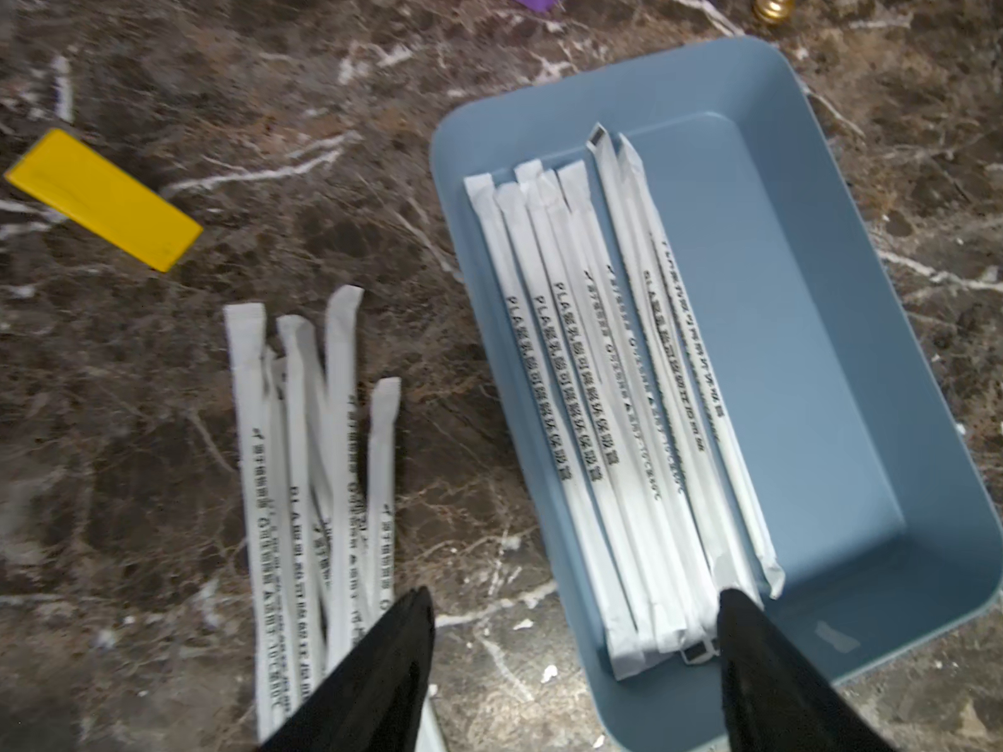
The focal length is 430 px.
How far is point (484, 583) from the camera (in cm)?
20.0
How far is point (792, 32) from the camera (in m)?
0.27
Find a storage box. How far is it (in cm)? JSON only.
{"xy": [821, 367], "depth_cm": 22.9}
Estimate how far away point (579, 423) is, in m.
0.21
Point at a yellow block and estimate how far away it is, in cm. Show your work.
Position in the image: (103, 197)
Edge pixels: (87, 229), (122, 170)
Size in pixels = √((122 − 87)² + (229 − 170)²) = 69 px
Physical size ≈ 3.0 cm
Distance = focal length × physical size ÷ size in pixels = 430 × 3.0 ÷ 69 = 18.7 cm
